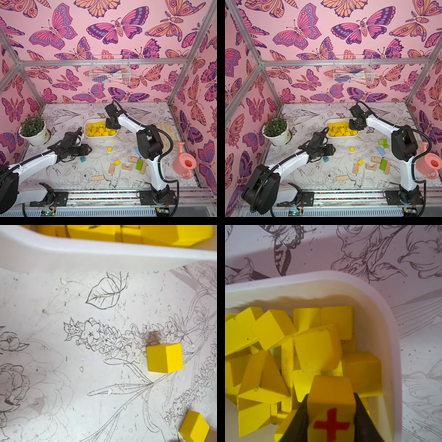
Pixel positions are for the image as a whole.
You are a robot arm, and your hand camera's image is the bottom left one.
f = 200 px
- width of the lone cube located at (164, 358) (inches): 1.4
